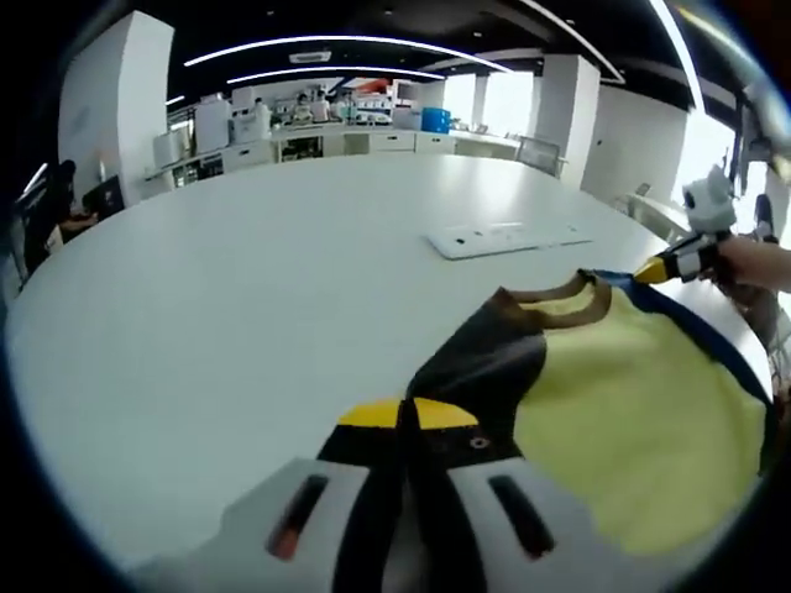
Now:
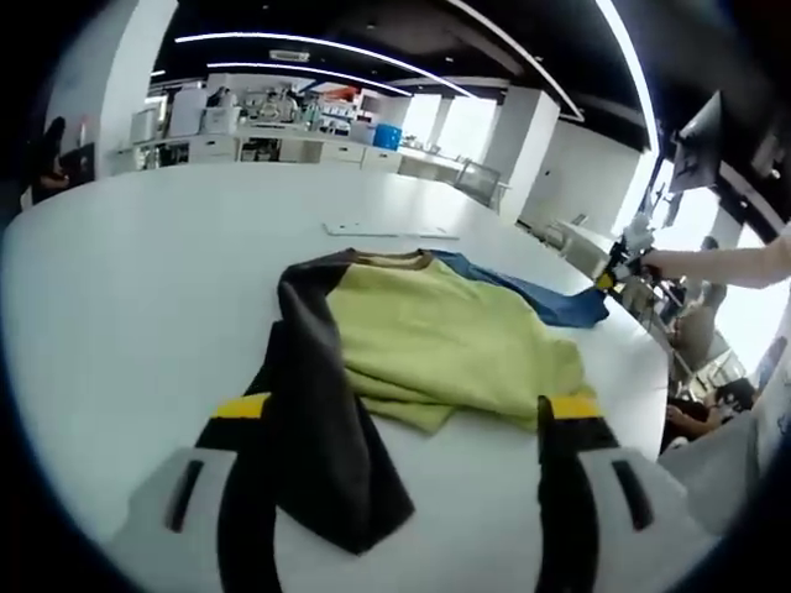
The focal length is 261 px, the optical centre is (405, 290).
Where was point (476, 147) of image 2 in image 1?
[522, 122]
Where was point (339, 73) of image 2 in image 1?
[366, 67]
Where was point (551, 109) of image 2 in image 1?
[592, 74]
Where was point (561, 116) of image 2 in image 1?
[602, 81]
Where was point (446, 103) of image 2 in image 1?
[482, 81]
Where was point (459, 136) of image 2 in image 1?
[502, 113]
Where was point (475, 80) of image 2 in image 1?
[507, 54]
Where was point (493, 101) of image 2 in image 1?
[530, 73]
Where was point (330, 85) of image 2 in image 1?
[360, 80]
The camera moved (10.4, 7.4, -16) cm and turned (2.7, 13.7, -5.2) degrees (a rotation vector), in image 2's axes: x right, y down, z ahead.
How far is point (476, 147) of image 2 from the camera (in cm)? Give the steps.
Match in image 1: (522, 122)
Lens distortion: too large to triangulate
Depth by eye ≈ 465.5 cm
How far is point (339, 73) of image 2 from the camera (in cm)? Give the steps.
Match in image 1: (366, 67)
Lens distortion: too large to triangulate
Depth by eye ≈ 453.9 cm
